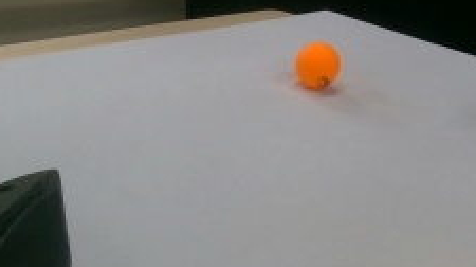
### To pick up the orange ball at pixel (318,62), how wide is it across? No need to be exact. Tell me briefly.
4 cm

